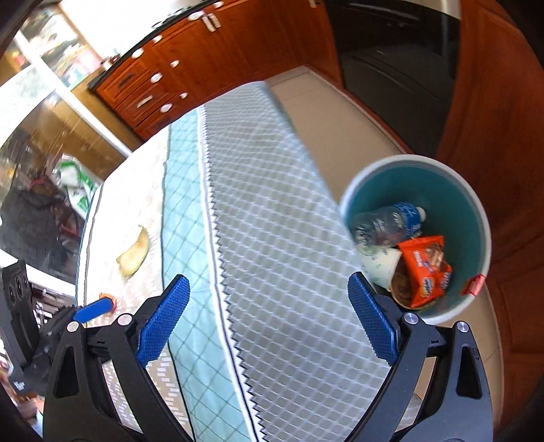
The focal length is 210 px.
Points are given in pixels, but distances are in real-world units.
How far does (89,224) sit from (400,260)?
70.1 centimetres

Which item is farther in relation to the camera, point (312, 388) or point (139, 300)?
point (139, 300)

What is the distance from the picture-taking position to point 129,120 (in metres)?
1.079

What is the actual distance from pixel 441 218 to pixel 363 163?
0.553 meters

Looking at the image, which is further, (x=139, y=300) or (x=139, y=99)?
(x=139, y=99)

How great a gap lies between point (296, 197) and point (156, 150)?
352 mm

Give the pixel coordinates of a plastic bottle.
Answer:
[387, 222]

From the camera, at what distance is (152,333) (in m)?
0.065

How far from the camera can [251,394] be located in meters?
0.147

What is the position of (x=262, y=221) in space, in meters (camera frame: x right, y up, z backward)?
(-0.007, -0.002, -0.224)

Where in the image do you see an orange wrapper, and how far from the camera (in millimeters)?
(425, 268), 231 millimeters

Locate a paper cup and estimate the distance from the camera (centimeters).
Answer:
[380,265], 28.0 centimeters

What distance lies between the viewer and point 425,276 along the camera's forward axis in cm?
22.6

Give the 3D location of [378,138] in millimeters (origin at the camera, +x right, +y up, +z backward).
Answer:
(482, 354, -784)

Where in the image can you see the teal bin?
(476, 217)

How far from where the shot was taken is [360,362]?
0.433 ft

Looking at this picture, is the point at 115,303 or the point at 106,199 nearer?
the point at 115,303

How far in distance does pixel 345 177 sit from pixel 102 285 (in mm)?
843

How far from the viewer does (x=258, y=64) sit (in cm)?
106.9

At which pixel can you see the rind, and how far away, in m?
(134, 253), 0.266 m

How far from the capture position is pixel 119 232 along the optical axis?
0.323m

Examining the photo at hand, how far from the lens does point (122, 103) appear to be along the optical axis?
962 millimetres
